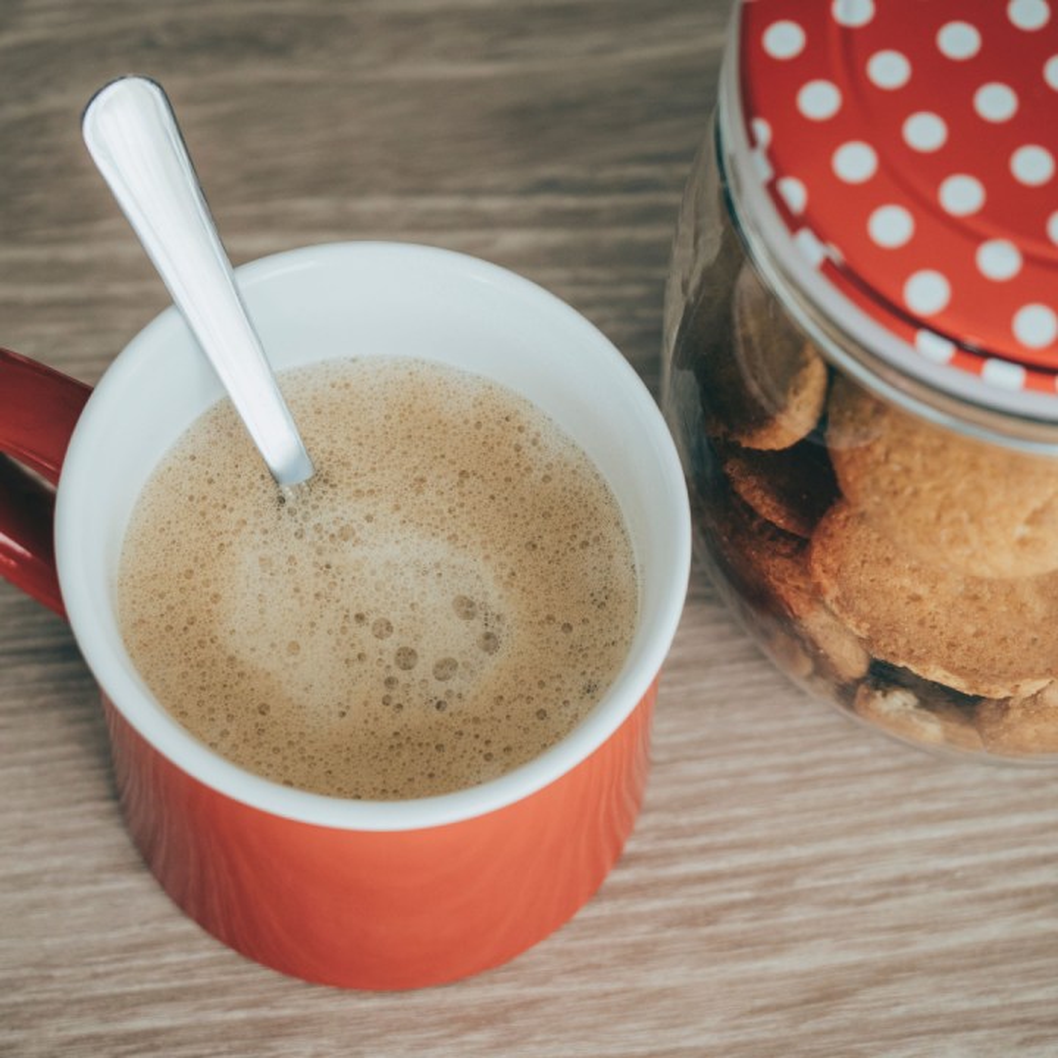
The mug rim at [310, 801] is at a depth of 26.3cm.
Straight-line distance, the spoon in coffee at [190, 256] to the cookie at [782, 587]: 9.9cm.
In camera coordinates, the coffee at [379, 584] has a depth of 31.0cm.
